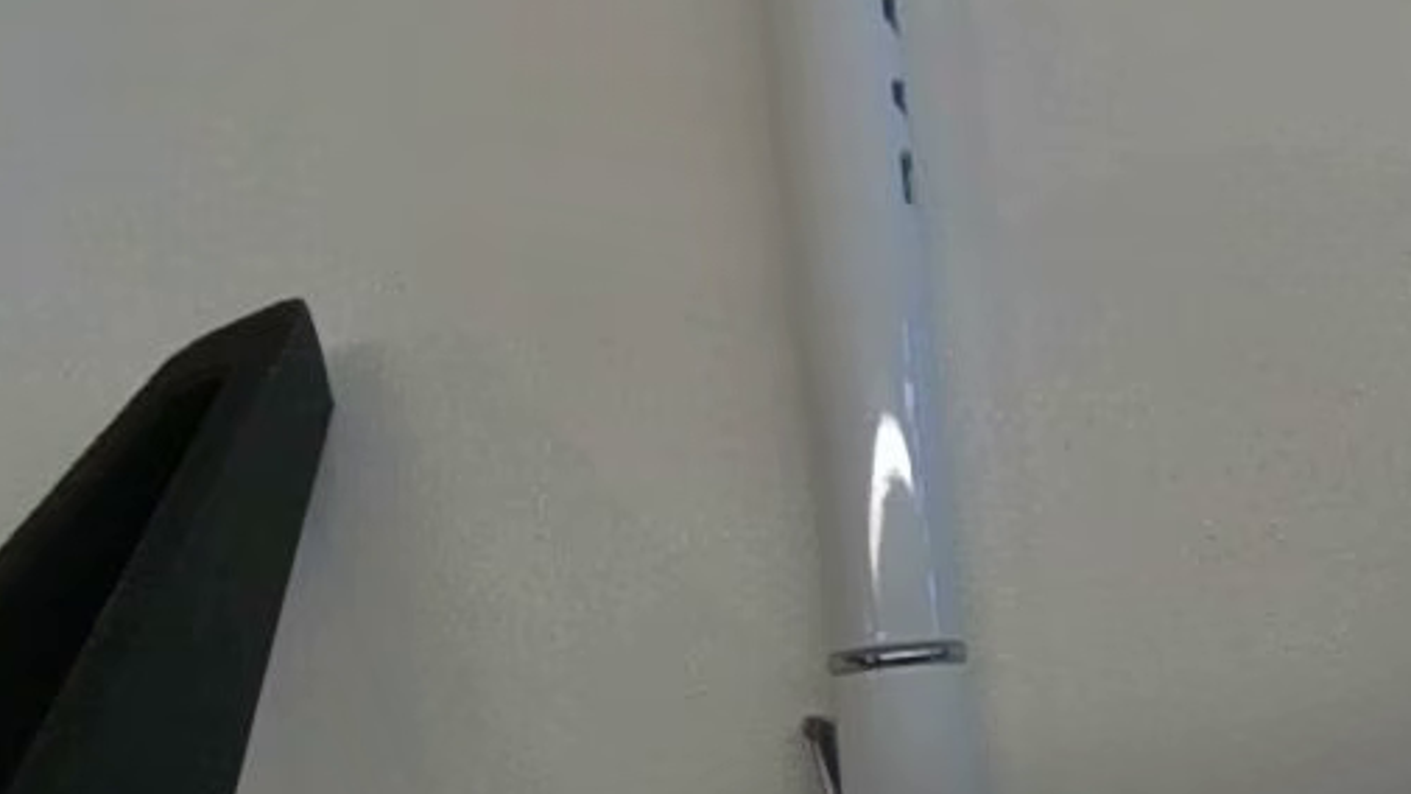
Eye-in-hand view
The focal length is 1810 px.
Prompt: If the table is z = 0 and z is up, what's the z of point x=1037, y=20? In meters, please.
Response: 0.000

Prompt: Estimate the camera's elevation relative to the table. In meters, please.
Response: 0.129

